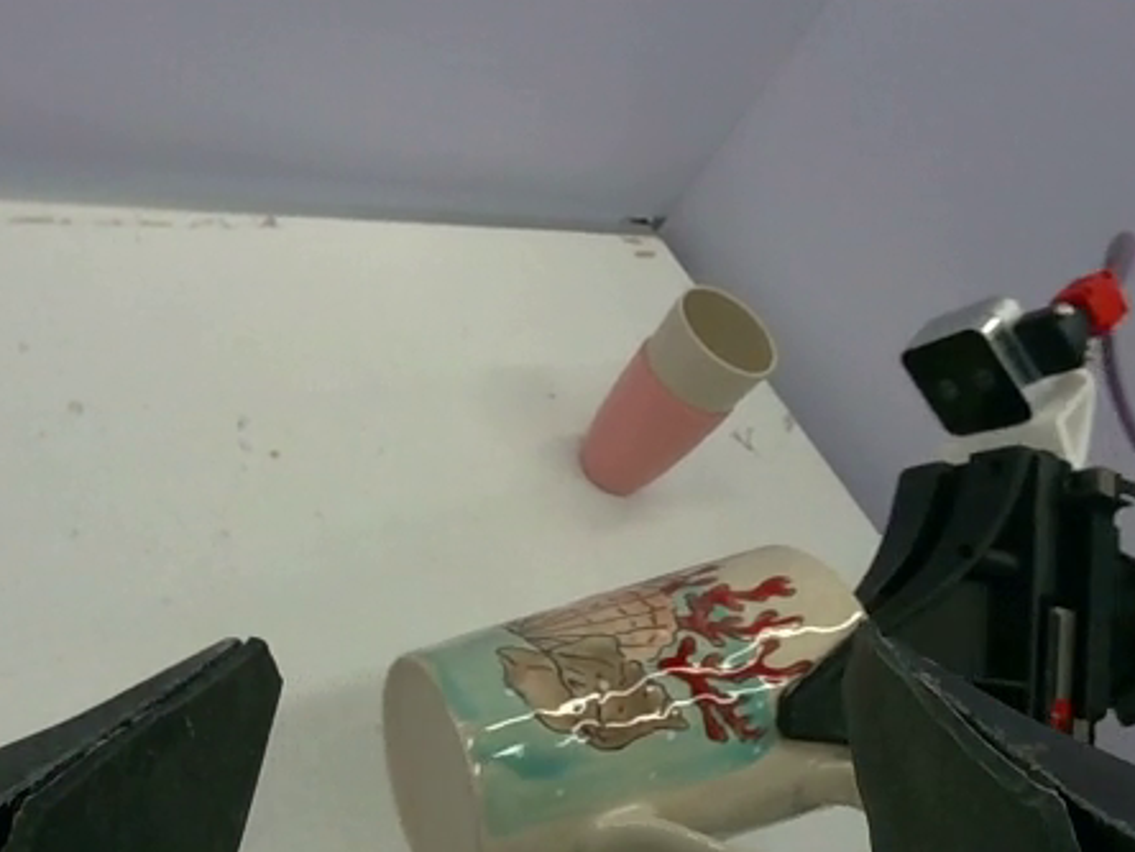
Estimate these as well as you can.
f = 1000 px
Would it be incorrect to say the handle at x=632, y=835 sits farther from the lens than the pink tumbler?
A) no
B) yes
B) yes
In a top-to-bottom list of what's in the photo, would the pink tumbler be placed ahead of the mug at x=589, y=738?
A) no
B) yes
B) yes
